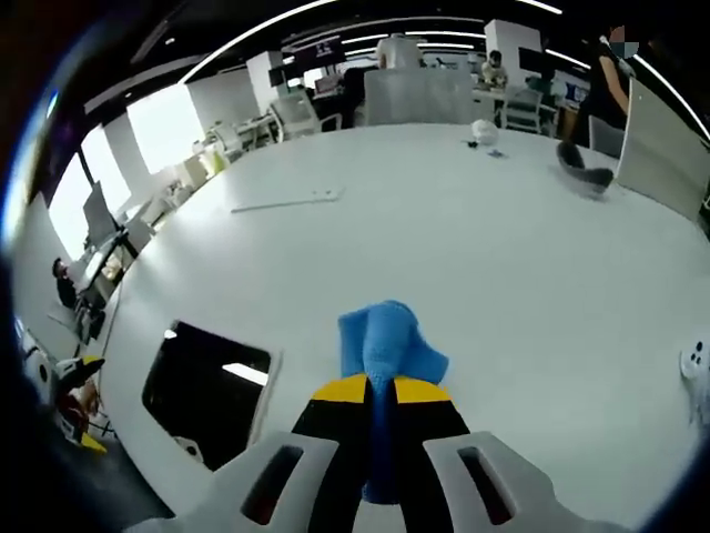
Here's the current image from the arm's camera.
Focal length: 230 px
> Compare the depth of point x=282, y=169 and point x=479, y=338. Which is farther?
point x=282, y=169
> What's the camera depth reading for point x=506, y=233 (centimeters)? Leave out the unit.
29.7
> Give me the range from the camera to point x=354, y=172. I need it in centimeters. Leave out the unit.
50.7
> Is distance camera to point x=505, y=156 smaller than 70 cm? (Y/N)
Y.
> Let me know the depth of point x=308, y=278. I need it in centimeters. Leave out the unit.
29.6
